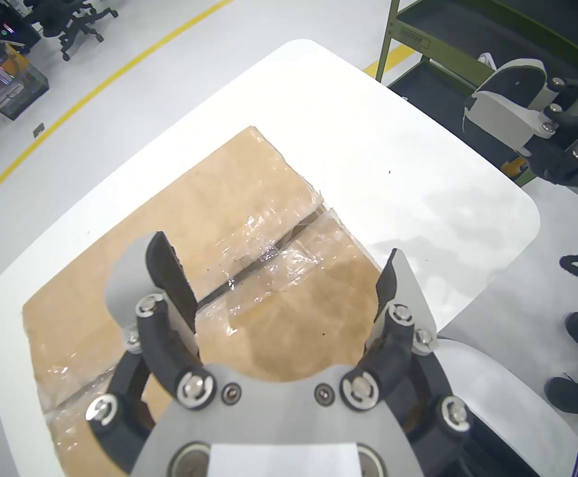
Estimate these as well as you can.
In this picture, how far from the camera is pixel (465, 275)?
Approximately 0.299m
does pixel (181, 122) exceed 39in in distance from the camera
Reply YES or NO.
NO
